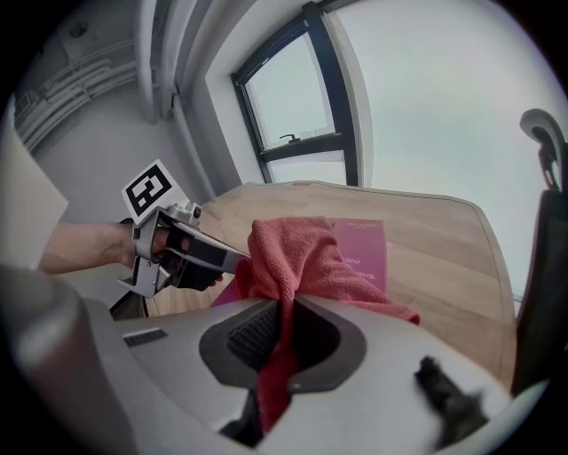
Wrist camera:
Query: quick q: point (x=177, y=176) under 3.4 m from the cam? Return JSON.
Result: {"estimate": true}
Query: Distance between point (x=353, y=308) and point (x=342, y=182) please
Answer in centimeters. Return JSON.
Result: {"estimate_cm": 95.9}
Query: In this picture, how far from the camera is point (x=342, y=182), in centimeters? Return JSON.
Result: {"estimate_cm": 88.4}
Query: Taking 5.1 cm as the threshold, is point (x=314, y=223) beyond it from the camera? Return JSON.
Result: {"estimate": true}
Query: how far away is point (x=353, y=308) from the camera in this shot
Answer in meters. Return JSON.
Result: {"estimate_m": 0.074}
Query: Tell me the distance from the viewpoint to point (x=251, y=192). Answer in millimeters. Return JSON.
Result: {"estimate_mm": 776}
